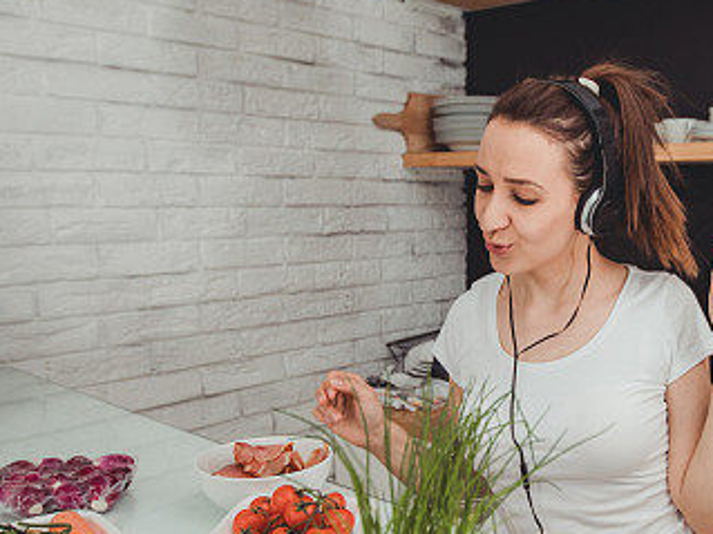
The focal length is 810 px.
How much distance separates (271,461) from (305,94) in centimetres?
166

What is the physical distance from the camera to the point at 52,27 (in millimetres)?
2200

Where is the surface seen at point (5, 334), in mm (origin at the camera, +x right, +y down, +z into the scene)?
(-786, 159, 2155)

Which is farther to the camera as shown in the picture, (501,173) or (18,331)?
(18,331)

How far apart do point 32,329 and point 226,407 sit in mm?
592

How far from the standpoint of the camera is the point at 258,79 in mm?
2549

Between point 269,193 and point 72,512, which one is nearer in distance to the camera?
point 72,512

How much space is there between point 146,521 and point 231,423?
147 cm

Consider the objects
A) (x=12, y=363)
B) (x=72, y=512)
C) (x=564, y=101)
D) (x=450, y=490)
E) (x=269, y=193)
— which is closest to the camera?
(x=450, y=490)

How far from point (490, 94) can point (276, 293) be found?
1087 mm

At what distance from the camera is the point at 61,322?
224 cm

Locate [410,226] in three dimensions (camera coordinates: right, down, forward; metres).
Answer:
(0.21, -0.14, 2.95)

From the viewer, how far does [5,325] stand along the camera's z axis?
2.16 m

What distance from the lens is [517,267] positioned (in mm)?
1386

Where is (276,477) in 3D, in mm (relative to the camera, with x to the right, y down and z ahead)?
(-94, 273, 1106)

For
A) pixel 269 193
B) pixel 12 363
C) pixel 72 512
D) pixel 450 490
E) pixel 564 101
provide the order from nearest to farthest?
pixel 450 490 → pixel 72 512 → pixel 564 101 → pixel 12 363 → pixel 269 193

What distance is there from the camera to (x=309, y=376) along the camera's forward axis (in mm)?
2721

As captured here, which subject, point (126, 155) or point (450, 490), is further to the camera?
point (126, 155)

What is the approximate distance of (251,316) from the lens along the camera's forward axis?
2.58 meters

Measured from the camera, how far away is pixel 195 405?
8.17ft

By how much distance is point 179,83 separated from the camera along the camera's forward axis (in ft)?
7.91

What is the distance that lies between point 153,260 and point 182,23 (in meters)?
0.65

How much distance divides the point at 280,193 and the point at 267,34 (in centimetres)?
47
